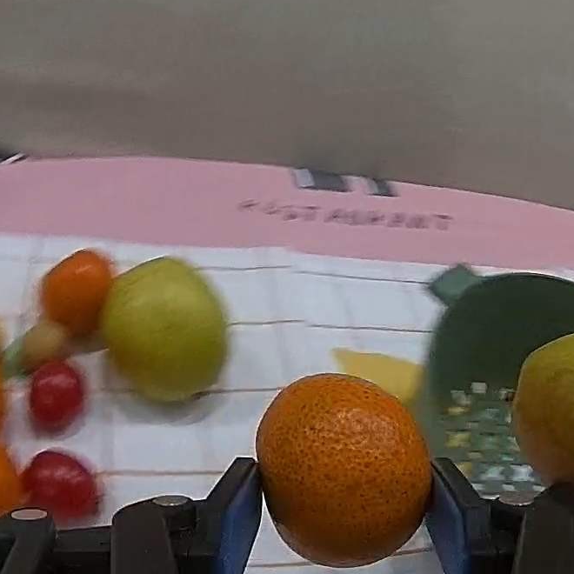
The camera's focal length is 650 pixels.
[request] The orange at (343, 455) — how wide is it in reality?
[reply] Approximately 1.4 inches
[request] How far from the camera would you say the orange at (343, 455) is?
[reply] Approximately 4.9 inches
